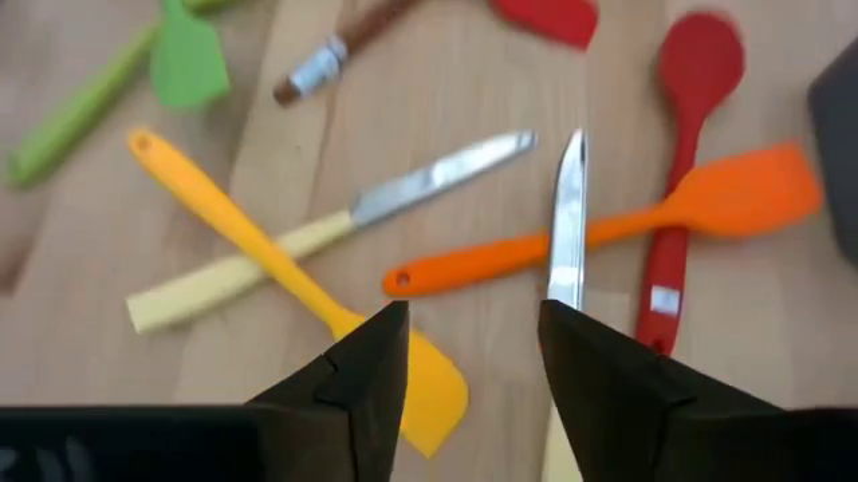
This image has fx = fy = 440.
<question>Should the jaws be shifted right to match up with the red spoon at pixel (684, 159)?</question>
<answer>yes</answer>
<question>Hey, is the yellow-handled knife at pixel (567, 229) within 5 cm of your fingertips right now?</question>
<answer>no</answer>
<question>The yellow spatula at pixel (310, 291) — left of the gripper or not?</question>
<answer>yes</answer>
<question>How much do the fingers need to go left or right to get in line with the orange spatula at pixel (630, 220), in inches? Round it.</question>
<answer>3 in right</answer>
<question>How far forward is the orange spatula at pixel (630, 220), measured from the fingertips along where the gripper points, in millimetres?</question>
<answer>about 100 mm</answer>
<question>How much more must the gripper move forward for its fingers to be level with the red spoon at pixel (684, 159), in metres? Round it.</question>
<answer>about 0.12 m</answer>
